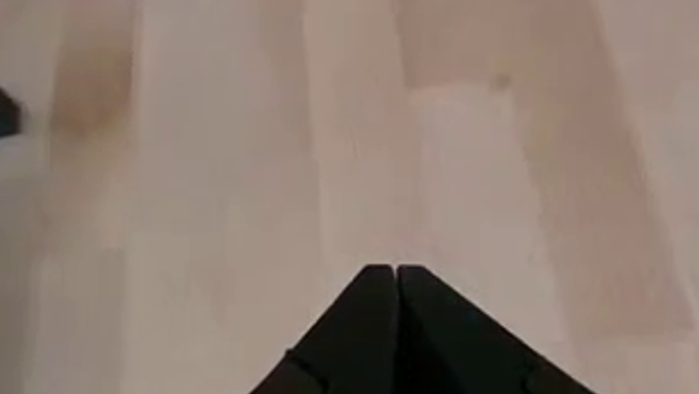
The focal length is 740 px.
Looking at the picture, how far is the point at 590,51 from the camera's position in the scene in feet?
1.142

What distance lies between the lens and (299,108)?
362 millimetres

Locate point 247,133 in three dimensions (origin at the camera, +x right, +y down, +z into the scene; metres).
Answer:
(-0.051, -0.031, 0.362)

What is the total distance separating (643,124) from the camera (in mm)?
327

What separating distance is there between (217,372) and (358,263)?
76 mm

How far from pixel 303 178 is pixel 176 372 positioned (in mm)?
103

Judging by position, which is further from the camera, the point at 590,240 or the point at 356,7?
the point at 356,7

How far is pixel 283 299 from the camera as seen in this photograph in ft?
1.053

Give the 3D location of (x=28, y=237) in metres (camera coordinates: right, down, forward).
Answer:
(-0.158, 0.020, 0.357)

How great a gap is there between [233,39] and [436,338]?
331mm

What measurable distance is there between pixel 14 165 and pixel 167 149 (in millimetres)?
85

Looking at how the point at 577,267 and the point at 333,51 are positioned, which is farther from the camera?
the point at 333,51

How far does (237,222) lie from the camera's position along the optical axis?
1.119 ft

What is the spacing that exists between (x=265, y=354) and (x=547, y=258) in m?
0.124

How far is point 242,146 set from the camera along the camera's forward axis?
1.177 feet

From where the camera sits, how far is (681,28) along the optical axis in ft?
1.132

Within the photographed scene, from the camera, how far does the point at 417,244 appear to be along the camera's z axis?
322mm

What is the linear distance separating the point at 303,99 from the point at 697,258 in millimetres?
189

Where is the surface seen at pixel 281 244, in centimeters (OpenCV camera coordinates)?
(-3.1, 2.1, 33.3)

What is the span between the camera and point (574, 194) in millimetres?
319
